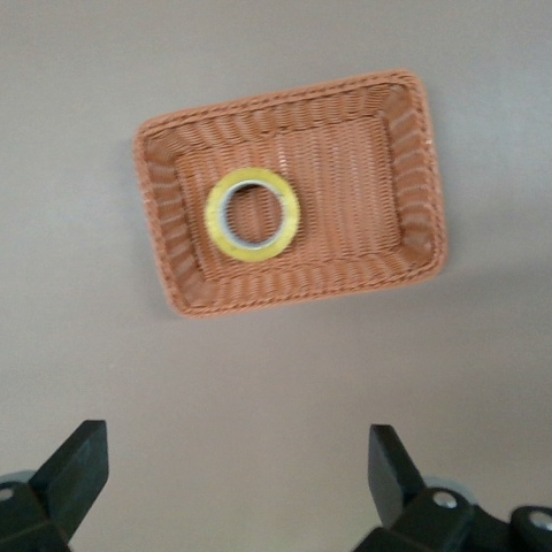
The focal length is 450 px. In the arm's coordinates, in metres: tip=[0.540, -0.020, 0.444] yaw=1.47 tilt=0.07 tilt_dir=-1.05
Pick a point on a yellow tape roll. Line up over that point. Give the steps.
Yellow tape roll: pixel (236, 247)
Going straight down, the gripper lands at: (277, 288)
Offset right in the picture ≈ -0.048 m
Offset up in the picture ≈ 0.053 m
Picture right, in the arm's axes = (cos(yaw), sin(yaw)) = (cos(1.47), sin(1.47)) = (0.101, 0.995)
Picture up, in the arm's axes = (-sin(yaw), cos(yaw)) = (-0.995, 0.101)
Move = offset right × picture right + offset up × picture up = -0.048 × (0.101, 0.995) + 0.053 × (-0.995, 0.101) = (-0.058, -0.042) m
New position = tip + move = (0.540, -0.020) + (-0.058, -0.042) = (0.482, -0.062) m
Length of the move = √((-0.058)² + (-0.042)²) = 0.072 m
Lined up already (within 0.02 m)? 0.072 ≥ 0.02, so no
